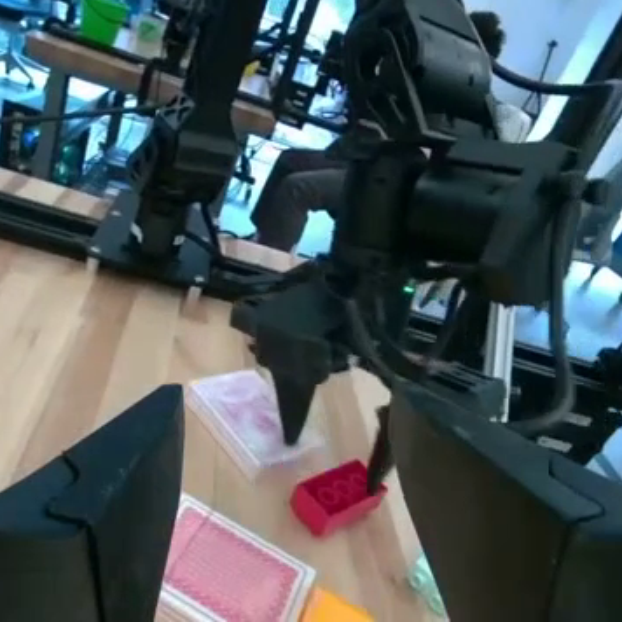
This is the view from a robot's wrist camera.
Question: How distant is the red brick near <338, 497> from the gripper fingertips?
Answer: About 29.0 cm.

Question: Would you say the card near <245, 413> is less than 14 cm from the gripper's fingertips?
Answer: No.

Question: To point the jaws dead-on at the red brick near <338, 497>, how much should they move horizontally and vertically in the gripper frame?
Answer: Right by 5.1 cm and down by 18.8 cm.

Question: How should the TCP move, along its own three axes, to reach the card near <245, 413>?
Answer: Left by 1.1 cm, down by 17.2 cm and forward by 29.7 cm.

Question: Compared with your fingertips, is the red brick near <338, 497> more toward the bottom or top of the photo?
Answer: Bottom.

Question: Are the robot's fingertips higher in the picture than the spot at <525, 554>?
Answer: Yes.

